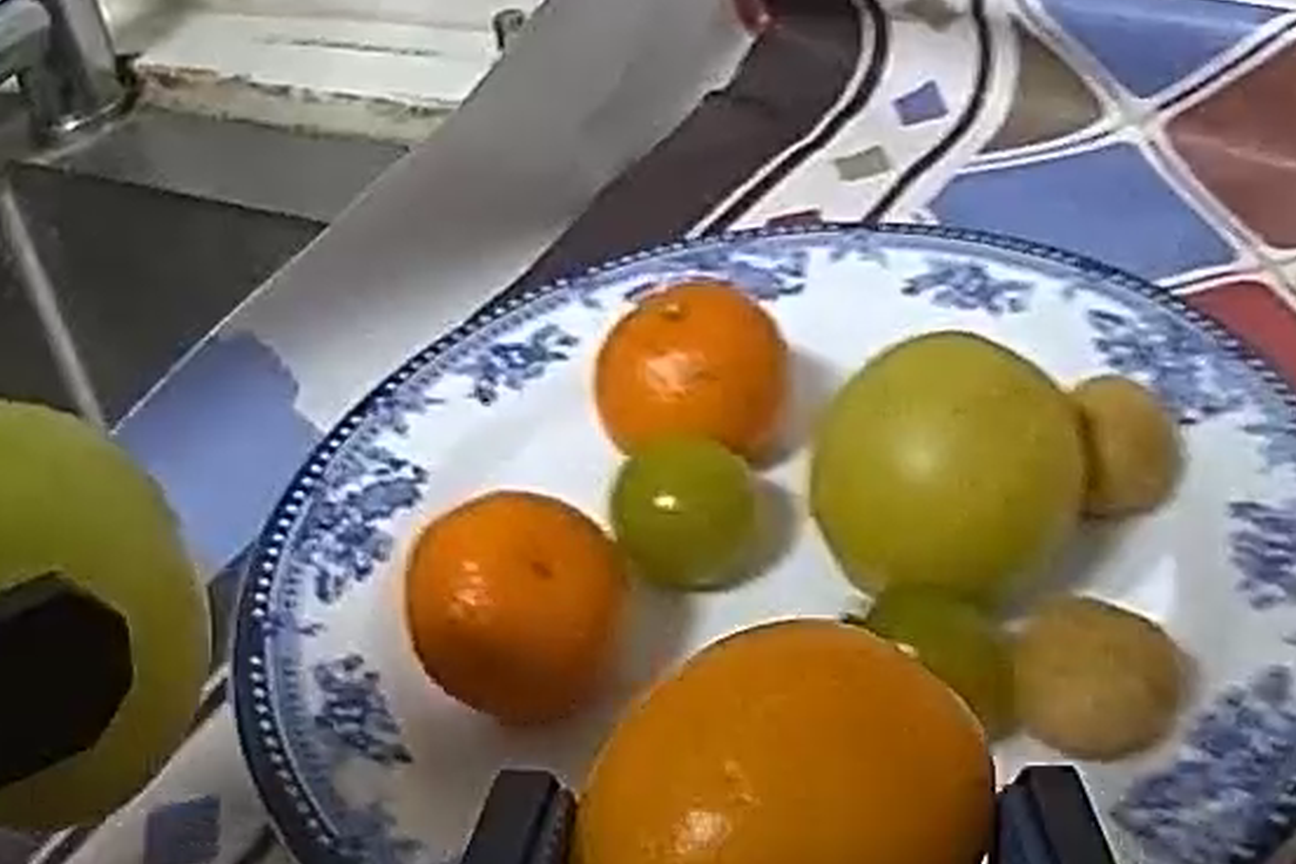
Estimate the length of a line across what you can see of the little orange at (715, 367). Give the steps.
Actual span ≈ 3.9 cm
Edges: (597, 363), (785, 370)
Span in pixels = √((785 - 597)² + (370 - 363)²) = 188 px
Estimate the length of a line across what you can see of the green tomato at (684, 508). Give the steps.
Actual span ≈ 2.9 cm
Edges: (684, 437), (684, 588)
Span in pixels = 588 - 437 = 151 px
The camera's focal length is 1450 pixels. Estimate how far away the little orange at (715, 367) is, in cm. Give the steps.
Distance = focal length · actual span / span in pixels = 1450 · 3.9 / 188 = 30.1 cm
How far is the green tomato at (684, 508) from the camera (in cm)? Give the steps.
Distance = focal length · actual span / span in pixels = 1450 · 2.9 / 151 = 27.8 cm
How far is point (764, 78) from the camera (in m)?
0.448
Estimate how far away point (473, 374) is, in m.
0.331
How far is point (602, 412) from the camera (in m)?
0.302
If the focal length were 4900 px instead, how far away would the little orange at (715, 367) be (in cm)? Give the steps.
Distance = focal length · actual span / span in pixels = 4900 · 3.9 / 188 = 101.6 cm
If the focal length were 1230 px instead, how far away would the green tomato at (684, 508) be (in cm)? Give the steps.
Distance = focal length · actual span / span in pixels = 1230 · 2.9 / 151 = 23.6 cm
